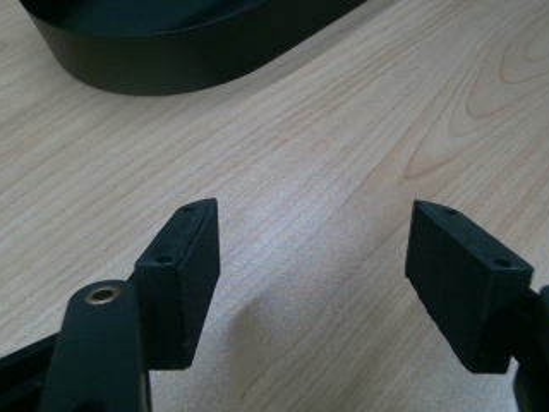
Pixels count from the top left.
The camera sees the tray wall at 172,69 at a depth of 17 cm.
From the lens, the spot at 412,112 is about 16 cm away.
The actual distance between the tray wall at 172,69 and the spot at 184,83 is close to 1 cm.
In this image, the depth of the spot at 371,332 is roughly 11 cm.
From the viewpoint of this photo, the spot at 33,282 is 13 cm away.
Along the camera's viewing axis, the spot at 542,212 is 13 cm out.
